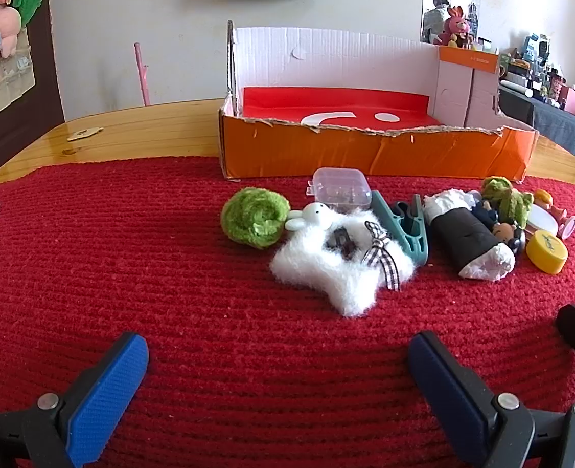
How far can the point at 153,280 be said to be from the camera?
0.448 ft

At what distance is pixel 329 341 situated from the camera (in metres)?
0.113

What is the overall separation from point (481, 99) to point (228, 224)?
325mm

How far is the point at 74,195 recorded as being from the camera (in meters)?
0.206

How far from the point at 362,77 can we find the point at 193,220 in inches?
12.39

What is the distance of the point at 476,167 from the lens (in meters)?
0.225

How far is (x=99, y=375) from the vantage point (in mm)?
72

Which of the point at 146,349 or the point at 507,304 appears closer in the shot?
the point at 146,349

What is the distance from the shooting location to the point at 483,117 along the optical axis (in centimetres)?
29.1

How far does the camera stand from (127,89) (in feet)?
4.055

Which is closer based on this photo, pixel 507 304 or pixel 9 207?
pixel 507 304

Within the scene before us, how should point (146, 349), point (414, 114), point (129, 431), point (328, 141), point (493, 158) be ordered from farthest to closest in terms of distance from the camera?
1. point (414, 114)
2. point (493, 158)
3. point (328, 141)
4. point (146, 349)
5. point (129, 431)

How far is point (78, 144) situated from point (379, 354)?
16.08 inches

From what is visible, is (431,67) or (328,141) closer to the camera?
(328,141)

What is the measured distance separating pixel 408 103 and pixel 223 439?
436mm

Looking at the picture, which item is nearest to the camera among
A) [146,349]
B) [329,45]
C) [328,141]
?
[146,349]

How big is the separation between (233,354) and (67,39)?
1.724 metres

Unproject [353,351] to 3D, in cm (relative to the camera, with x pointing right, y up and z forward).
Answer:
(2.5, -4.4, 10.9)

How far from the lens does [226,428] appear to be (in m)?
0.085

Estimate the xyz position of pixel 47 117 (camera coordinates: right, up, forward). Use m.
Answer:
(-1.179, 0.593, 1.140)

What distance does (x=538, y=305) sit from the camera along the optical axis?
0.400 feet

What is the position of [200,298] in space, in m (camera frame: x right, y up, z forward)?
(-0.037, -0.028, 0.129)
